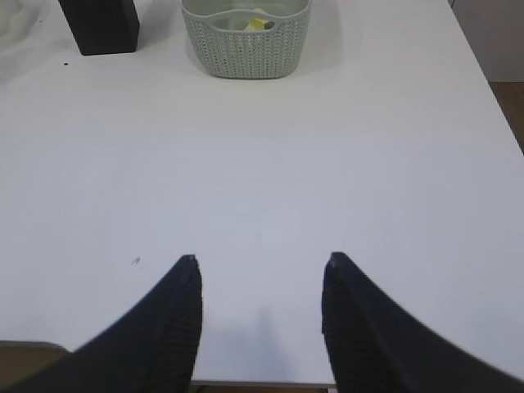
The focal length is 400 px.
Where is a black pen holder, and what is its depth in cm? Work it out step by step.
Pixel: (101, 24)
Edges: (70, 28), (139, 28)
Span in the image = 139 - 70 = 69 px
True span: about 8.9 cm
Distance = focal length * true span / span in the image = 400 * 8.9 / 69 = 51.6 cm
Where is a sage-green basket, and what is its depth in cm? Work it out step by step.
Pixel: (246, 45)
Edges: (190, 40), (304, 40)
Span in the image = 304 - 190 = 114 px
True span: about 13.7 cm
Distance = focal length * true span / span in the image = 400 * 13.7 / 114 = 48.1 cm
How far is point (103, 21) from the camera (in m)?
0.52
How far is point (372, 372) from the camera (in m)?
0.07
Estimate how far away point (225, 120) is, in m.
0.47
